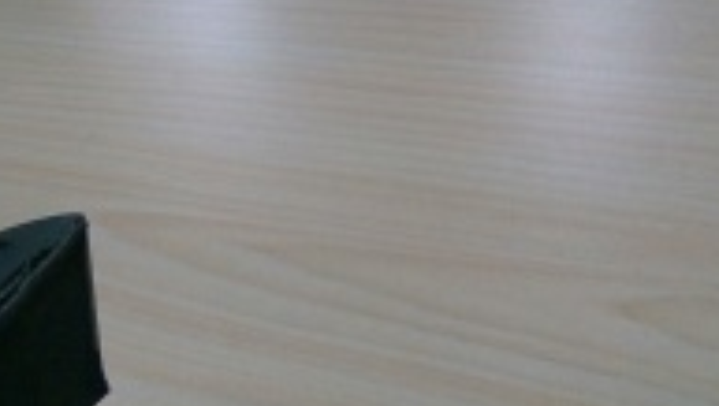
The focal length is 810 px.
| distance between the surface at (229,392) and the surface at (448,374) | 0.051 m |
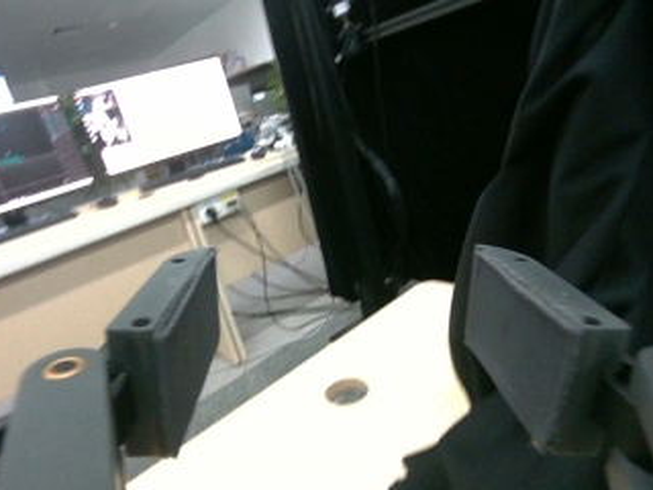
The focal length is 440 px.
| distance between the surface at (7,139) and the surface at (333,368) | 1.669 m |
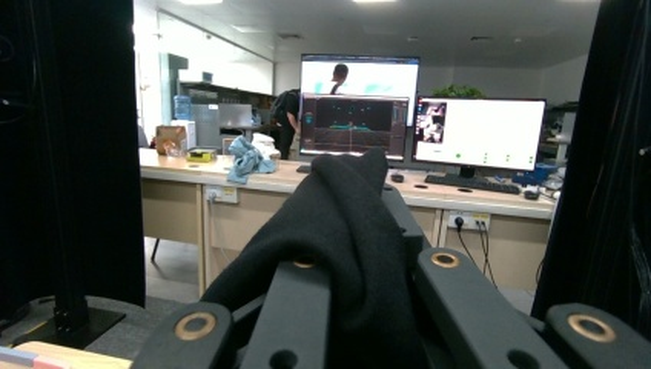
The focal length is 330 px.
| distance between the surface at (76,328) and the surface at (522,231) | 2.057 m |
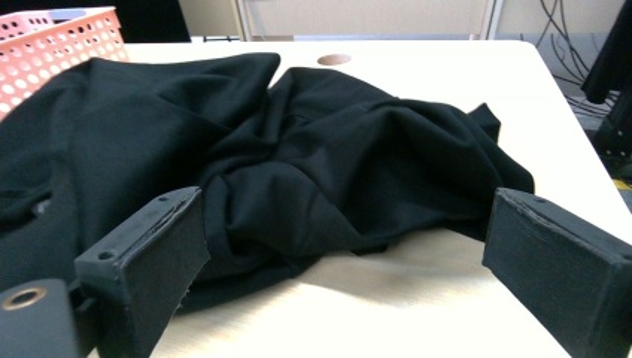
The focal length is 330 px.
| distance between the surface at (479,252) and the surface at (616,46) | 1.250 m |
